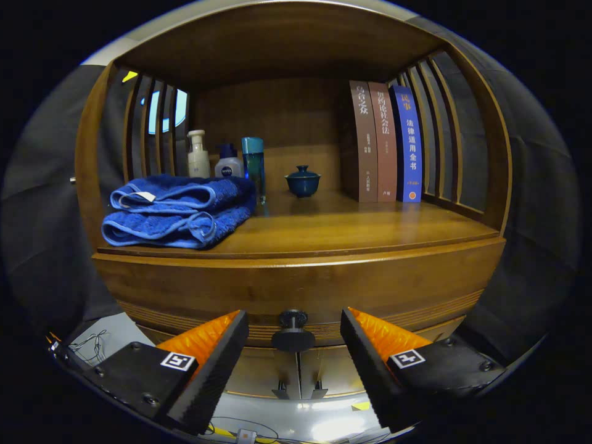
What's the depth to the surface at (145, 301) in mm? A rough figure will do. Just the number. 173
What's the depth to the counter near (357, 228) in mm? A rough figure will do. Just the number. 214
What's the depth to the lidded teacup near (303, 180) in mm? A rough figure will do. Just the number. 369
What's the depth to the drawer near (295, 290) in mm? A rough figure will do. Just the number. 160
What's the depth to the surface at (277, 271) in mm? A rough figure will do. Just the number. 155
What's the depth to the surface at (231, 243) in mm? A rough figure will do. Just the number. 189
